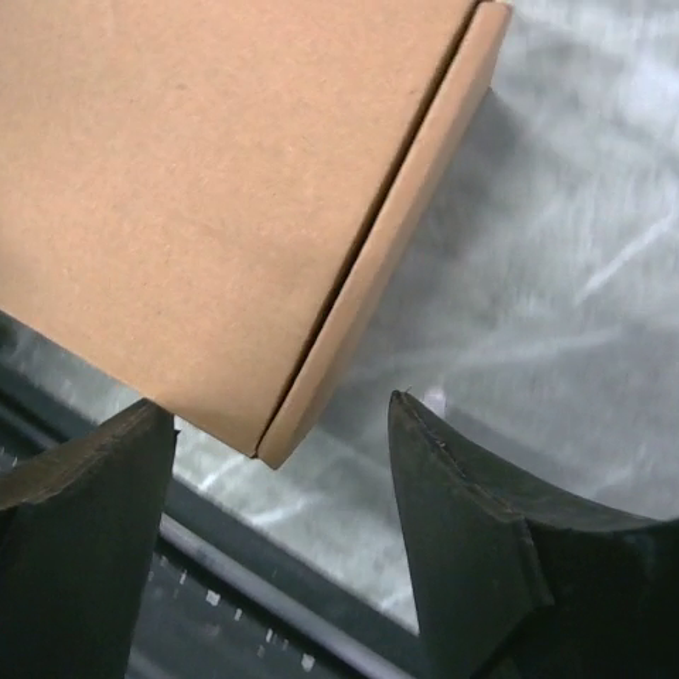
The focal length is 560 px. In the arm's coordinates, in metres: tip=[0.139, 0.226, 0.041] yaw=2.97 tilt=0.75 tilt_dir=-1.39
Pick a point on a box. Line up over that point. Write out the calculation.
Box: pixel (186, 187)
Where the gripper would land: (279, 405)
Error right in the picture ~ -0.012 m
Error up in the picture ~ 0.055 m
Picture right, in the arm's axes = (cos(yaw), sin(yaw)) = (cos(2.97), sin(2.97)) = (-0.985, 0.171)
Picture up, in the arm's axes = (-sin(yaw), cos(yaw)) = (-0.171, -0.985)
Move = error right * picture right + error up * picture up = -0.012 * (-0.985, 0.171) + 0.055 * (-0.171, -0.985) = (0.002, -0.056) m
Target = tip + move = (0.139, 0.226) + (0.002, -0.056) = (0.141, 0.170) m
Length of the move = sqrt(0.002**2 + (-0.056)**2) = 0.056 m
Lined up before moving (within 0.02 m)? 0.056 >= 0.02, so no
